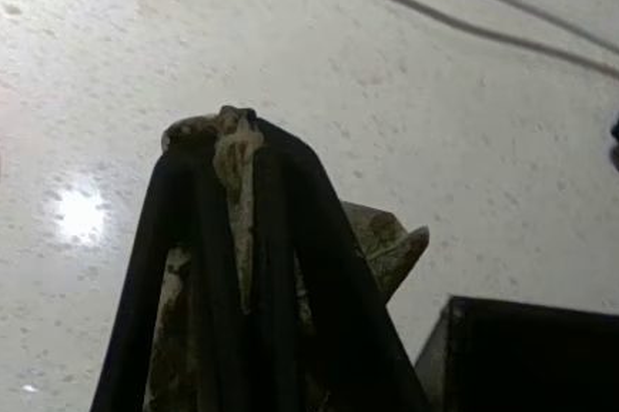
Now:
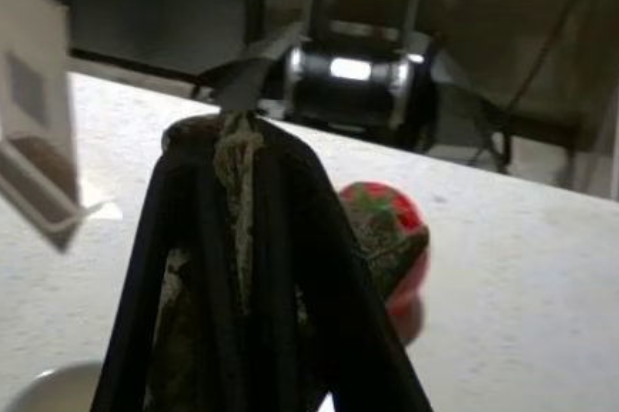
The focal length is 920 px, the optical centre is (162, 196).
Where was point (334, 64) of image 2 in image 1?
out of view
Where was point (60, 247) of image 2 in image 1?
out of view
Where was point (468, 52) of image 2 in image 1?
out of view
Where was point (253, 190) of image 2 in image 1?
on the gripper
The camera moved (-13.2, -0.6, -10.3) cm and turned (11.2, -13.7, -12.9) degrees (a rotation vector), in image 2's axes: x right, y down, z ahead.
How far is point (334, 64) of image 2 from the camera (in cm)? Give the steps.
Same point in image 1: out of view, so can't triangulate
Depth ~ 140.0 cm
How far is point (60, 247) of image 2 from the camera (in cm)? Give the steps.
Same point in image 1: out of view, so can't triangulate
Depth ~ 59.6 cm
